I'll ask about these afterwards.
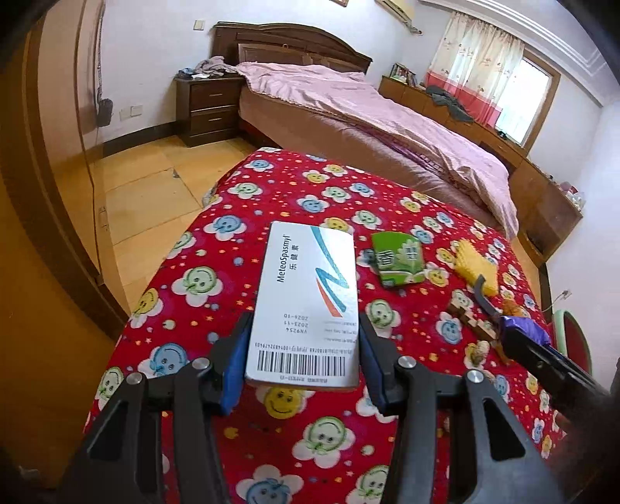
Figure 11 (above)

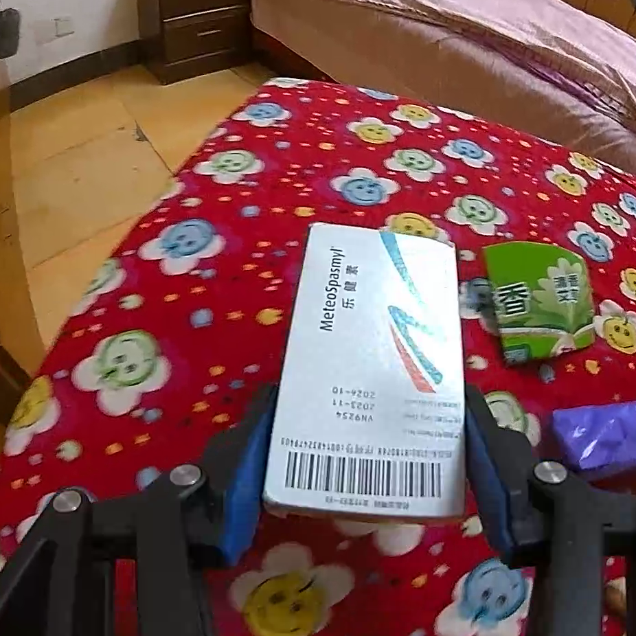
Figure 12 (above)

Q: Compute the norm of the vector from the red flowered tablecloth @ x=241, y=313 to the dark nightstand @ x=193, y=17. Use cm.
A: 163.8 centimetres
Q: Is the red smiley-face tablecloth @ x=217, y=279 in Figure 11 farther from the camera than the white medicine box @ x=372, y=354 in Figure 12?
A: yes
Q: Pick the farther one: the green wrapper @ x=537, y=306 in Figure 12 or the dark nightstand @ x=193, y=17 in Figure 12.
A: the dark nightstand
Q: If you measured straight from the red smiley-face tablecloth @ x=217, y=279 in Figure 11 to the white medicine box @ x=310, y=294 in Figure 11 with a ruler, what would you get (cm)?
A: 11.3 centimetres
